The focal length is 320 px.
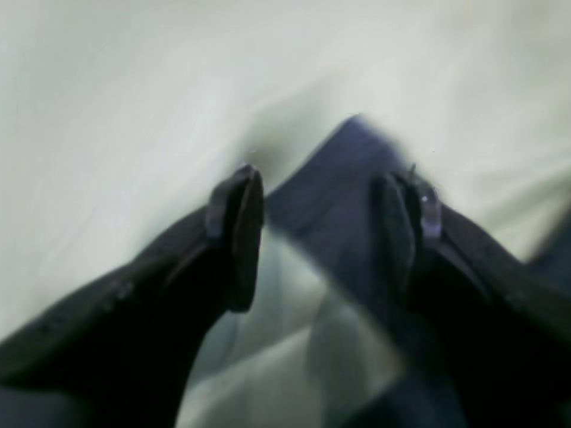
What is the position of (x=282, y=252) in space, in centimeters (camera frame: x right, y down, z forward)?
(-0.1, 1.6, 13.5)

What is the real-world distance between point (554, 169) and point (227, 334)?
0.177 metres

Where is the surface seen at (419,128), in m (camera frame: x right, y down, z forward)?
(0.065, -0.042, 0.151)

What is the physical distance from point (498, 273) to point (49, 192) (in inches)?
6.31

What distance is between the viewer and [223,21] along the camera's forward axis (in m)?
0.160

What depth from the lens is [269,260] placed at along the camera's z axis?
136mm

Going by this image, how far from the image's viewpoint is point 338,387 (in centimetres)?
12.9

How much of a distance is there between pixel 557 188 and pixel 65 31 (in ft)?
0.804

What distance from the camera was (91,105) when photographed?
0.150m

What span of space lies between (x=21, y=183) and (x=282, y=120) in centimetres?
10.8

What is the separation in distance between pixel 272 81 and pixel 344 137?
4.3 cm

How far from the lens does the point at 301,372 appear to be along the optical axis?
0.129m

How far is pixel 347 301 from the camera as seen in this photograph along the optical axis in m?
0.133

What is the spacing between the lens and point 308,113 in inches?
5.95

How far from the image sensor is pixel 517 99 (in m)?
0.156

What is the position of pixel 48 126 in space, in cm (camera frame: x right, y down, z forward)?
(-9.7, -3.6, 14.7)

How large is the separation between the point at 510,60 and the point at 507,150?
5.3cm

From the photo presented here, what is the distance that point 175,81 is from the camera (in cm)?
15.3
